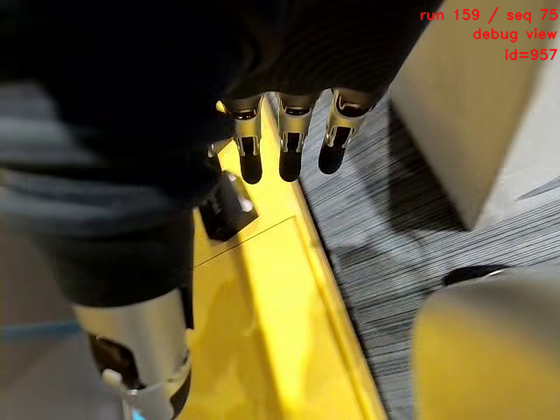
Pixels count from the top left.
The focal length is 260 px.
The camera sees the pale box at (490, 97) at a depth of 19.6 cm.
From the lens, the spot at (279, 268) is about 45.6 cm away.
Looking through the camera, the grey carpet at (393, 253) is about 55.3 cm away.
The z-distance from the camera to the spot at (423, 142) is 50.0 cm.
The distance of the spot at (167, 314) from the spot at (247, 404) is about 44.5 cm.
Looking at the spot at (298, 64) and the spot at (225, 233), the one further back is the spot at (225, 233).
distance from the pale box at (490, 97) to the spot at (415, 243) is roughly 38.6 cm
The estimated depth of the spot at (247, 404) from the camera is 41.9 cm.
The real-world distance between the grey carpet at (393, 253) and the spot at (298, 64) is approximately 56.0 cm.
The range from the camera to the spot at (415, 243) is 53.4 cm.
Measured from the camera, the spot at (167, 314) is 6.5 cm away.
